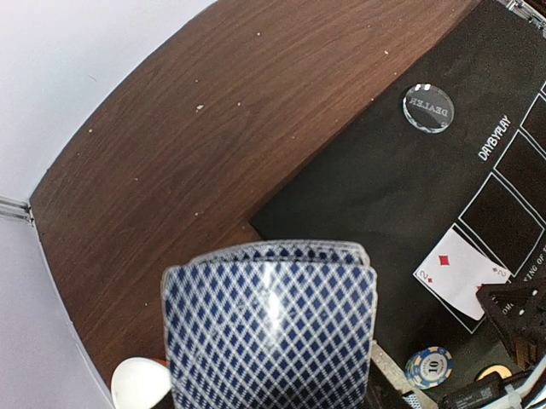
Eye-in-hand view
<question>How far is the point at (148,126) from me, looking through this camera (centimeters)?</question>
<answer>36.2 cm.</answer>
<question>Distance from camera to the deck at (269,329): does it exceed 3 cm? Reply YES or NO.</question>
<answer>YES.</answer>
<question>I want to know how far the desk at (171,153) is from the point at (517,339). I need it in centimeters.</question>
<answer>40.6 cm.</answer>
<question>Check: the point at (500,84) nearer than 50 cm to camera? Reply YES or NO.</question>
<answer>YES.</answer>
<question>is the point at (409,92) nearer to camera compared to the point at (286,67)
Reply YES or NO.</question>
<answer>YES.</answer>
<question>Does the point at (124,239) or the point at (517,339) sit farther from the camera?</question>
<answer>The point at (124,239).</answer>
